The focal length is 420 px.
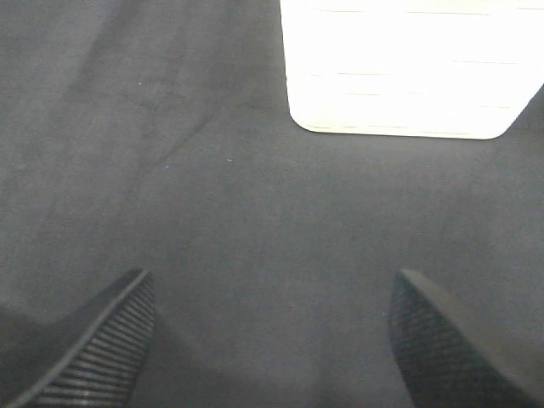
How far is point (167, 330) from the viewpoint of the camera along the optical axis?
328mm

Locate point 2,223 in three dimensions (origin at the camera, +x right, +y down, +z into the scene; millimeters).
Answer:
(-239, 31, 380)

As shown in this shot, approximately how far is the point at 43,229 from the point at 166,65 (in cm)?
22.9

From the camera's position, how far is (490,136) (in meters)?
0.425

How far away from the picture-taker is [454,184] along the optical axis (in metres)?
0.401

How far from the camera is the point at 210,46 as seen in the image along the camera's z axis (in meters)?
0.517

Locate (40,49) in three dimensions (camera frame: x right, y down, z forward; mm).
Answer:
(-278, -167, 514)

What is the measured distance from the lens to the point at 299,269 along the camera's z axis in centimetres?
35.4

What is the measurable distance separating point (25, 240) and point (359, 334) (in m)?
0.290

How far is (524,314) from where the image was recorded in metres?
0.333

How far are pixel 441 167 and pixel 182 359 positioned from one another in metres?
0.290

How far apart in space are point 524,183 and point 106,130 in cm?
41.3

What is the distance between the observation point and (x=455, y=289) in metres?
0.345

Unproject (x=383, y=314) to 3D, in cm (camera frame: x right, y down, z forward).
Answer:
(8.7, 9.8, 33.3)

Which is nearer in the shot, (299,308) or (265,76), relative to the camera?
(299,308)

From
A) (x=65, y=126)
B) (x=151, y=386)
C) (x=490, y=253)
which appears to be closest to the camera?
(x=151, y=386)

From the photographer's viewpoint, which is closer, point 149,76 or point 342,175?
point 342,175

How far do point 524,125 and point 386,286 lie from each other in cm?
24.2

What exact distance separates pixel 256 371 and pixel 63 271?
17.9cm

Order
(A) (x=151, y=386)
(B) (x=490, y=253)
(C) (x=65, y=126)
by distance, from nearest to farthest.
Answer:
1. (A) (x=151, y=386)
2. (B) (x=490, y=253)
3. (C) (x=65, y=126)

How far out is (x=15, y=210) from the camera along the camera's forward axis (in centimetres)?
38.8

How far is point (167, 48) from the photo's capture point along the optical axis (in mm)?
514
